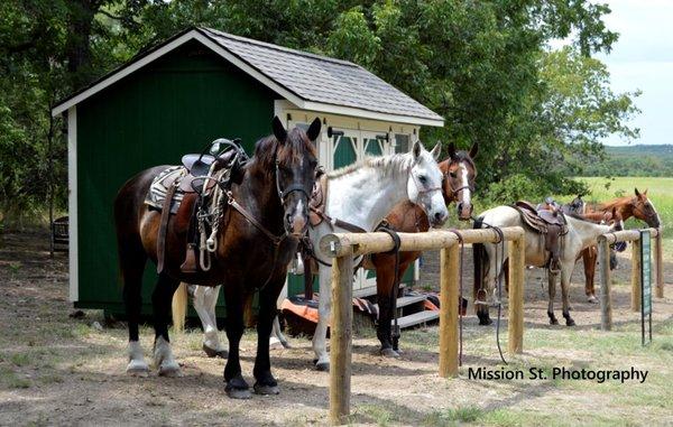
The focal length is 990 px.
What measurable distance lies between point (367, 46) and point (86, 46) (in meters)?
5.89

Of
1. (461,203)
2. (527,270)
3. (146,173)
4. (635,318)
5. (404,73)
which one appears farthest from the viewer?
(527,270)

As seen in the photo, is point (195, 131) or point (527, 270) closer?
point (195, 131)

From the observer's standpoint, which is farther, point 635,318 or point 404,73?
point 404,73

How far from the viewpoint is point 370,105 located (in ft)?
39.1

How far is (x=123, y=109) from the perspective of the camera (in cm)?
1128

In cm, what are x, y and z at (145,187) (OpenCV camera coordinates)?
(-161, -22, 834)

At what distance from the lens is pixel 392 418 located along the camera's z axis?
6.46 meters

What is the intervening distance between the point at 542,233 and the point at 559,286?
16.3 ft

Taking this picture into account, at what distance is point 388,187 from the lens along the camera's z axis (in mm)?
9203

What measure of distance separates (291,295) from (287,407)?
4054mm

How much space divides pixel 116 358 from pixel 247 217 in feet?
8.46

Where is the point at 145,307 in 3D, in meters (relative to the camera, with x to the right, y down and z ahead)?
(-2.16, 1.07, 11.20)

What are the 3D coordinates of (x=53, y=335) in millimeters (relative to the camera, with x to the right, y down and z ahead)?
(-2920, 1261, 10211)

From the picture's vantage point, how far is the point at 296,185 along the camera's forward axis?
22.1 ft

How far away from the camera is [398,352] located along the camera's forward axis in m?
9.52

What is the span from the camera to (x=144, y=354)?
895 centimetres

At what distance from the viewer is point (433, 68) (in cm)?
1842

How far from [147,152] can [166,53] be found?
1141 mm

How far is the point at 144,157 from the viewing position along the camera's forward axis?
11.2 meters

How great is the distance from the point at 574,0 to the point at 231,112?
14.0 m

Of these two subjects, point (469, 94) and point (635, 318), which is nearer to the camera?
point (635, 318)

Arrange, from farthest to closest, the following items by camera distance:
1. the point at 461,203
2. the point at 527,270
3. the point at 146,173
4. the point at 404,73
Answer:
the point at 527,270 → the point at 404,73 → the point at 461,203 → the point at 146,173
